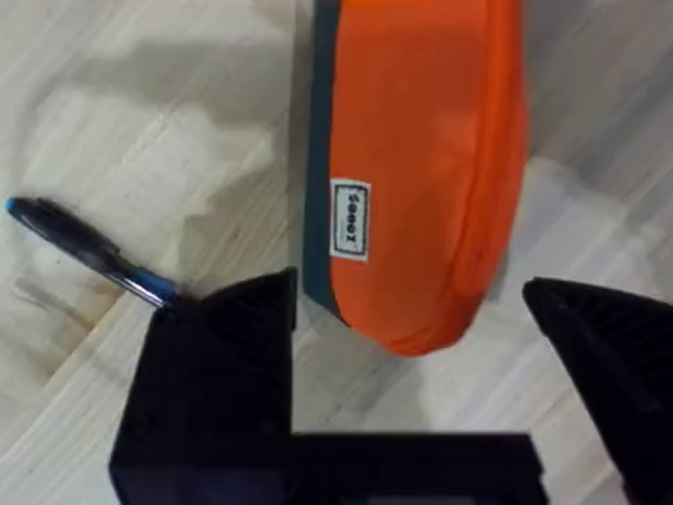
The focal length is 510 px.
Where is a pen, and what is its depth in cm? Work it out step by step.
Position in the image: (38, 212)
Endpoints: (14, 197), (172, 300)
Size in the image = sqrt((172 - 14)**2 + (300 - 197)**2) = 189 px
Actual size ~ 9.2 cm
Distance = focal length * actual size / size in the image = 510 * 9.2 / 189 = 24.8 cm
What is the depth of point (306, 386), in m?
0.299
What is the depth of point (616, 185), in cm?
30.1
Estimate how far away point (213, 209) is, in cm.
27.1
